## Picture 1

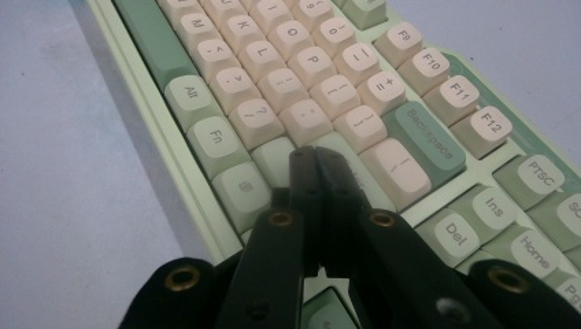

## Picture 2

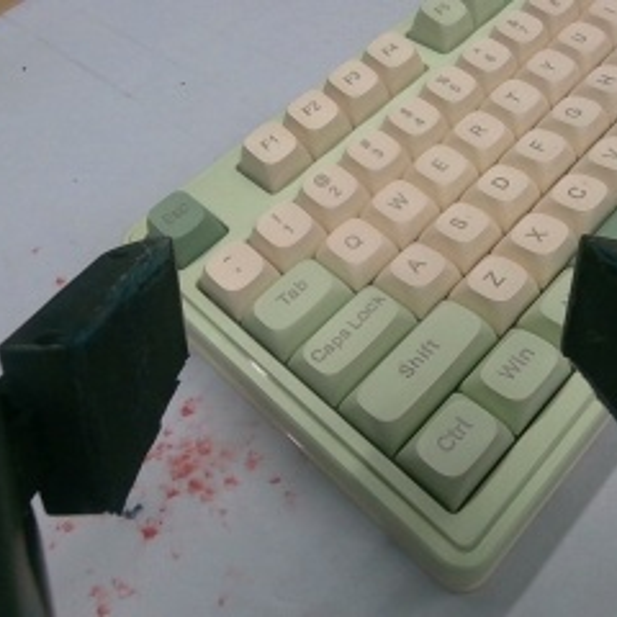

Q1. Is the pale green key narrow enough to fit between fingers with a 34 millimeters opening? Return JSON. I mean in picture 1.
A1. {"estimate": true}

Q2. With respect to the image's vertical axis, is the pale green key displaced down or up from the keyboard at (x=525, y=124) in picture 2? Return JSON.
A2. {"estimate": "down"}

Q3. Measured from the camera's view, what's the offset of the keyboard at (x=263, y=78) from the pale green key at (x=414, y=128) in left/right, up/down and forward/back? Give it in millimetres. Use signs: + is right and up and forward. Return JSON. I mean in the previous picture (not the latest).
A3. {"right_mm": -62, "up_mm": 22, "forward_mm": 7}

